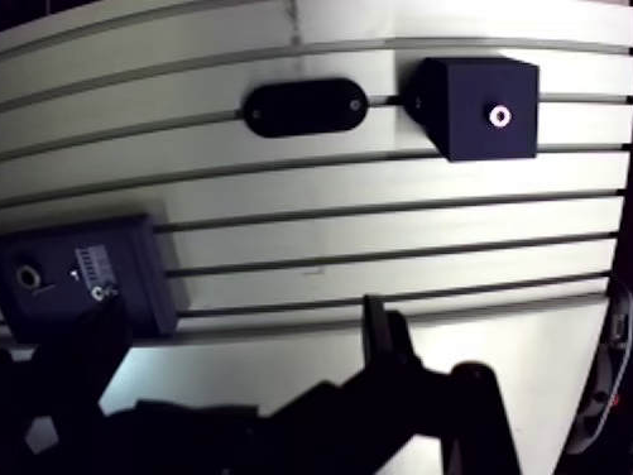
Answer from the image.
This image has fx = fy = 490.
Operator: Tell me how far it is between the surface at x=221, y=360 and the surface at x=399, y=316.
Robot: 0.396 m
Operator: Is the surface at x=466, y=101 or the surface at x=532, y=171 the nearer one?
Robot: the surface at x=466, y=101
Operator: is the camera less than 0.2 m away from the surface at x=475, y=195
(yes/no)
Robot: no
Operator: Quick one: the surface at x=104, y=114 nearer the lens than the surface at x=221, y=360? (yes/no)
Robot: yes
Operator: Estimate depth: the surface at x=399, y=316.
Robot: 0.155 m
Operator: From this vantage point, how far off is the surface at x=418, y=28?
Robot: 0.375 m
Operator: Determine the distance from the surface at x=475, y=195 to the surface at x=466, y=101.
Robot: 0.131 m
